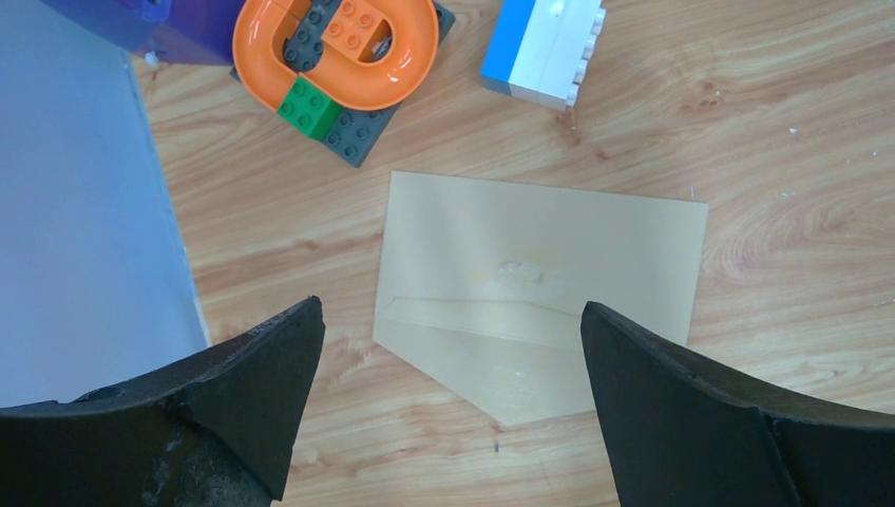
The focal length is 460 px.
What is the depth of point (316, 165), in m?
0.35
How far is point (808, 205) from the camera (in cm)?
28.5
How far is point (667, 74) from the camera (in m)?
0.30
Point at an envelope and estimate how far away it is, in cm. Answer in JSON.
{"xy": [505, 252], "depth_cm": 32.5}
